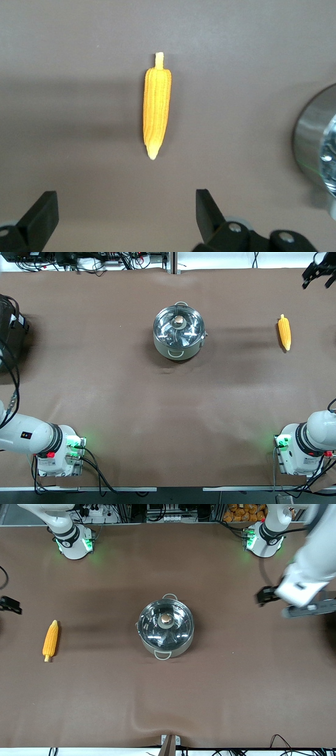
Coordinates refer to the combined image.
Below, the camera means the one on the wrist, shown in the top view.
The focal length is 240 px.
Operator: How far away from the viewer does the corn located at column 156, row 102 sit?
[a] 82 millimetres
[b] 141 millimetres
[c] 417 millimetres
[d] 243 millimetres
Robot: [c] 417 millimetres
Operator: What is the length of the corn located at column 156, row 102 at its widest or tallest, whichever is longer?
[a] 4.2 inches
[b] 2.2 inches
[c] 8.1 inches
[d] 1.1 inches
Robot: [c] 8.1 inches
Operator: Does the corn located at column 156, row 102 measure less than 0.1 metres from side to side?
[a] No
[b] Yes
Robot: [b] Yes
